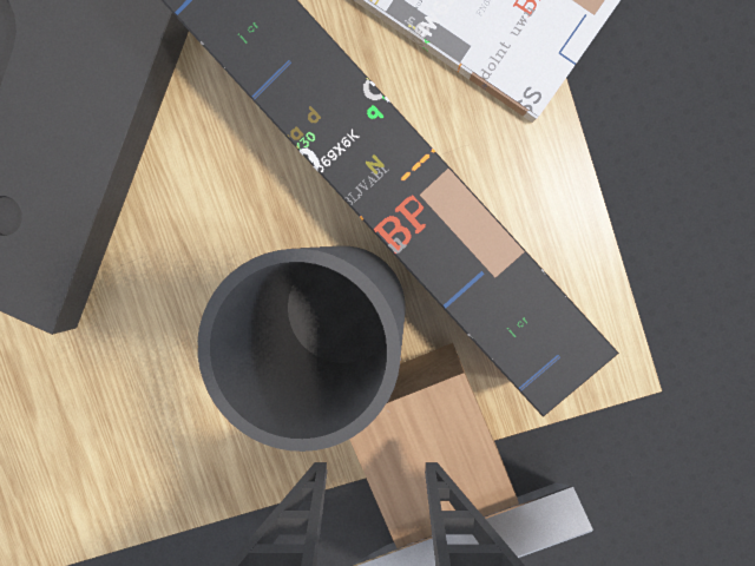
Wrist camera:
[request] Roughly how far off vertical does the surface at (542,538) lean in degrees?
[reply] 64
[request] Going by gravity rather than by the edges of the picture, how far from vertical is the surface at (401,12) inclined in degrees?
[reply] 89
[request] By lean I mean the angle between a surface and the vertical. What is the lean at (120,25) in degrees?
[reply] 90
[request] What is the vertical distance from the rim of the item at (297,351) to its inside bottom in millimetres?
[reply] 94
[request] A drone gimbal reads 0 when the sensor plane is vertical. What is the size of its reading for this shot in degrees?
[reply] 84
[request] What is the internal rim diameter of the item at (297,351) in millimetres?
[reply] 51
